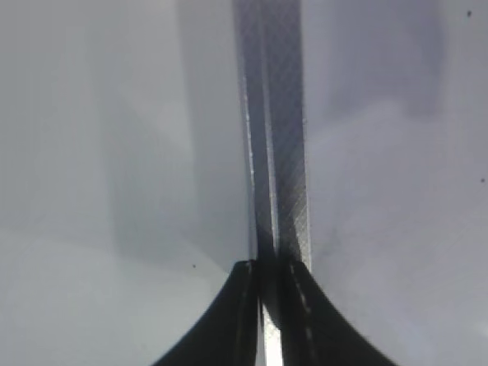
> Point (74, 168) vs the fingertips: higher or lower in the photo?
higher
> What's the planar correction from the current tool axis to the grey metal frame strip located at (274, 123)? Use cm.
0.1 to the right; 5.1 up
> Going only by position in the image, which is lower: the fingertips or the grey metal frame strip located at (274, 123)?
the fingertips
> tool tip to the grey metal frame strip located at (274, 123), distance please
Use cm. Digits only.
5.3
